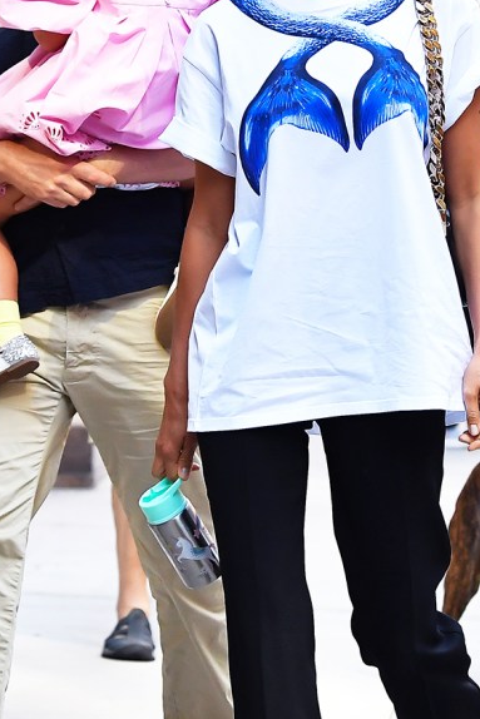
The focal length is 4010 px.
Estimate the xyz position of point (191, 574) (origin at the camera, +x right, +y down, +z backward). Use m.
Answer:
(-0.10, 0.42, -7.84)

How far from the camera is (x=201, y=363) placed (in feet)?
23.8

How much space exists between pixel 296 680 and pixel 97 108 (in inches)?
52.4

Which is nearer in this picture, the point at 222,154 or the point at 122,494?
the point at 222,154

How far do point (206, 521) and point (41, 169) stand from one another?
110 cm

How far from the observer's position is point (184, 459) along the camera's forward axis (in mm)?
7632

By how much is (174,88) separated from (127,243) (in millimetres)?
443

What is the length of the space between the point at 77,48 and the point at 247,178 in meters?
0.93

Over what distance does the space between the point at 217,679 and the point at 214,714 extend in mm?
89

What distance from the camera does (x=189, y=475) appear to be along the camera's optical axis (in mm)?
8366

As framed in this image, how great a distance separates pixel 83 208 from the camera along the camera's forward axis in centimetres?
852

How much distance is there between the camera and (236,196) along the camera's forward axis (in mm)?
7298

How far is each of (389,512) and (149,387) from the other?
52.3 inches

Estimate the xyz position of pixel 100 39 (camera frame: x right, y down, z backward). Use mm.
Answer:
(-278, -640, -8006)

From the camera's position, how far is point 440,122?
7.32 m

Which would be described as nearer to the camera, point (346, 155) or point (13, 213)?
point (346, 155)

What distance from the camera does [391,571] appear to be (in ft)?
24.2

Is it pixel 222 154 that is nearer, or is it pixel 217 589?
pixel 222 154

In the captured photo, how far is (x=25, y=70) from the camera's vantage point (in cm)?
825

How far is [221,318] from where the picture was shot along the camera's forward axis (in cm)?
724

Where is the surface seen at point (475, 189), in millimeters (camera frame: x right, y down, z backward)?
(443, -319, -7533)
